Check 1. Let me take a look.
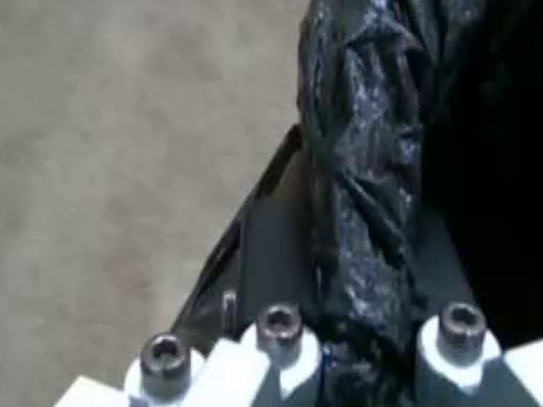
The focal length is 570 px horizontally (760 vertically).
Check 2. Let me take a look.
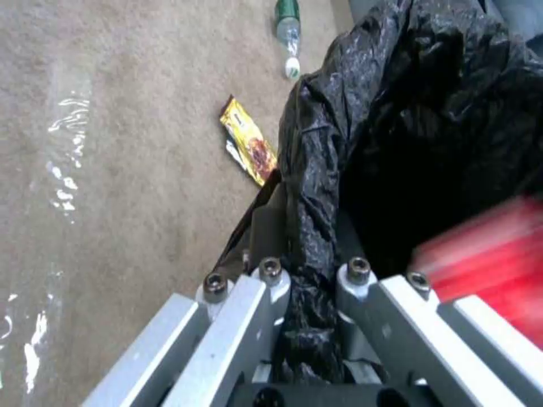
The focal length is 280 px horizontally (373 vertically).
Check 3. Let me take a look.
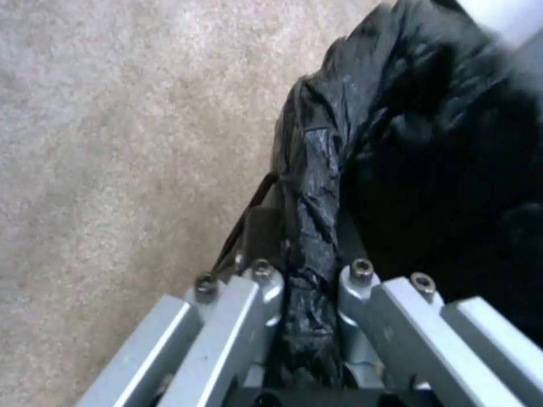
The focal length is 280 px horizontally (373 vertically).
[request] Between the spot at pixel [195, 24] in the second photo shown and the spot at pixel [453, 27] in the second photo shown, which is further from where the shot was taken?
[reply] That would be the spot at pixel [195, 24] in the second photo shown.
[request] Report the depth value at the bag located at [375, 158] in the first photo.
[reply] 0.104 meters, roughly.
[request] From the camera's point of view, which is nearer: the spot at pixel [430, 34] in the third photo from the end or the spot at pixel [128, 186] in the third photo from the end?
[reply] the spot at pixel [430, 34] in the third photo from the end
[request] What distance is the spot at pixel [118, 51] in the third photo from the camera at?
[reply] The camera is 0.357 meters from the spot at pixel [118, 51] in the third photo.
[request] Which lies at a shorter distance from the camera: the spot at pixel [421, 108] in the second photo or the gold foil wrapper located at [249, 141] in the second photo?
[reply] The spot at pixel [421, 108] in the second photo is closest.
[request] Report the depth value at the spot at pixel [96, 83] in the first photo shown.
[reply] Depth: 0.672 meters.
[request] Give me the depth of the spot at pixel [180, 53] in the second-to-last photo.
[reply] 0.476 meters, roughly.
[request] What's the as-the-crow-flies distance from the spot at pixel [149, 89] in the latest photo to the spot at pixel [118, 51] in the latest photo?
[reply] It comes to 0.052 meters.
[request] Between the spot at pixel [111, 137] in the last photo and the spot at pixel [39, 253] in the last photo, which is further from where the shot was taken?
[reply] The spot at pixel [111, 137] in the last photo lies farther out.
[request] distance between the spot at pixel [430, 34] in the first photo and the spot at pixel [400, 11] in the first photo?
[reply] I'd say 0.008 meters.
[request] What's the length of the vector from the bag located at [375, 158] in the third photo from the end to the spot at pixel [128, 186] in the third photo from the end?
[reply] I get 0.526 meters.
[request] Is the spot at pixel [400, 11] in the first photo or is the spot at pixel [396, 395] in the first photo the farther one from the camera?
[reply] The more distant is the spot at pixel [400, 11] in the first photo.
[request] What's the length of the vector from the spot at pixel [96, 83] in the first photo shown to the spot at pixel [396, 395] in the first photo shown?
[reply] Estimated: 0.634 meters.
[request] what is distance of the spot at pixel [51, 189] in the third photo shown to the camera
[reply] The camera is 0.278 meters from the spot at pixel [51, 189] in the third photo shown.
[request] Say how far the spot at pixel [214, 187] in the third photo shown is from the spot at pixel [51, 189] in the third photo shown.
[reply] About 0.172 meters, straight-line.
